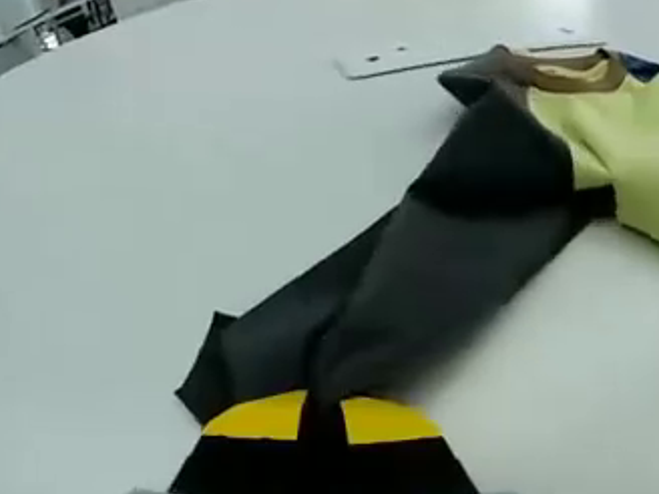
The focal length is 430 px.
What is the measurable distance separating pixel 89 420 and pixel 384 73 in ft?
1.065

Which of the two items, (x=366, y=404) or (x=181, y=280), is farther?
(x=181, y=280)

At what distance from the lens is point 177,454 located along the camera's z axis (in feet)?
0.459

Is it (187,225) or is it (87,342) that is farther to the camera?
(187,225)

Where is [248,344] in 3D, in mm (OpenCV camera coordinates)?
(-30, 36, 152)

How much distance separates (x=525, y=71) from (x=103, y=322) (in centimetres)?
32.2

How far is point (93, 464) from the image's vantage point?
137 millimetres

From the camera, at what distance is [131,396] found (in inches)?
6.27

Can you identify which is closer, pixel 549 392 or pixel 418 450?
pixel 418 450

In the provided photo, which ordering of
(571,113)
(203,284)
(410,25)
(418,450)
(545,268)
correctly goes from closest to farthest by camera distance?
1. (418,450)
2. (545,268)
3. (203,284)
4. (571,113)
5. (410,25)

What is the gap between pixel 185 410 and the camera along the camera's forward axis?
0.153 m

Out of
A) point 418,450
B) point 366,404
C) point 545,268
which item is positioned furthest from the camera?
point 545,268

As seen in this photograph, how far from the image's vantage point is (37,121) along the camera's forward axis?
1.343 ft

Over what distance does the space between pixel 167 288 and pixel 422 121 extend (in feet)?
0.629

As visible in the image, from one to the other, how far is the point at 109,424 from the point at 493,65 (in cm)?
31.8

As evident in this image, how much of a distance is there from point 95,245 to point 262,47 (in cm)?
30.0

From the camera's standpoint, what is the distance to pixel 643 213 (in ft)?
0.554

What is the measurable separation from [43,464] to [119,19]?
2.171 meters

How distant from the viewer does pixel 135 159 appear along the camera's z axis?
11.55 inches

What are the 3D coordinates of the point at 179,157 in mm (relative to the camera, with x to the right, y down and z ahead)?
(-107, -63, 285)

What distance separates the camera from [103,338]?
182 mm

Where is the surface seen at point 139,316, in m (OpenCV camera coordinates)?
(-0.092, 0.035, 0.190)

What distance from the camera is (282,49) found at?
41.0 centimetres
